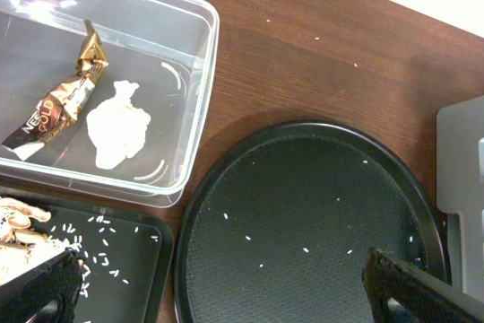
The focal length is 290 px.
How far to go forward till I'm level with the gold wrapper at pixel (61, 103)? Roughly is fine.
=> Approximately 9 in.
In the approach direction, what's the distance between the fingertips and the black tray at pixel (318, 196)? Roughly is fine.
=> Looks like 10 in.
Relative to my fingertips, how far to the side is the gold wrapper at pixel (61, 103)? Roughly is fine.
=> Probably 7 in left.
Does the black tray at pixel (318, 196) lie on the left-hand or right-hand side of the gripper?
=> My answer: right.
